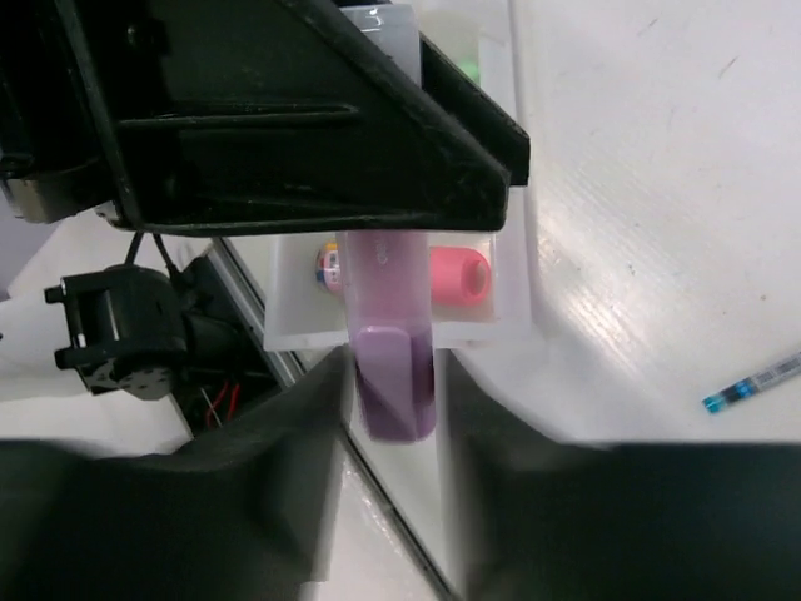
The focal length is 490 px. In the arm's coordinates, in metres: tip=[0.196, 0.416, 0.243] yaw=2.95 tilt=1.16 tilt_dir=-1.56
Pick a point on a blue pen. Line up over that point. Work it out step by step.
Blue pen: pixel (716, 403)
Going straight down, the gripper lands at: (392, 360)
Offset right in the picture ~ 0.109 m
Offset up in the picture ~ -0.007 m
Picture right, in the arm's axes = (cos(yaw), sin(yaw)) = (cos(2.95), sin(2.95)) = (-0.982, 0.190)
Picture up, in the arm's axes = (-sin(yaw), cos(yaw)) = (-0.190, -0.982)
Move = offset right * picture right + offset up * picture up = 0.109 * (-0.982, 0.190) + (-0.007) * (-0.190, -0.982) = (-0.106, 0.028) m
New position = tip + move = (0.196, 0.416) + (-0.106, 0.028) = (0.090, 0.444) m
Length of the move = sqrt((-0.106)**2 + 0.028**2) = 0.110 m
Lined up to begin with (within 0.02 m)? 0.110 >= 0.02, so no
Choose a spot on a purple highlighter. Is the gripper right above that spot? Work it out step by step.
Purple highlighter: pixel (384, 263)
Going straight down, the gripper lands at: (392, 360)
Offset right in the picture ~ 0.011 m
Offset up in the picture ~ 0.021 m
Picture right, in the arm's axes = (cos(yaw), sin(yaw)) = (cos(2.95), sin(2.95)) = (-0.982, 0.190)
Picture up, in the arm's axes = (-sin(yaw), cos(yaw)) = (-0.190, -0.982)
Move = offset right * picture right + offset up * picture up = 0.011 * (-0.982, 0.190) + 0.021 * (-0.190, -0.982) = (-0.015, -0.019) m
New position = tip + move = (0.196, 0.416) + (-0.015, -0.019) = (0.181, 0.397) m
Length of the move = sqrt((-0.015)**2 + (-0.019)**2) = 0.024 m
Lined up (within 0.02 m)? 0.024 >= 0.02, so no
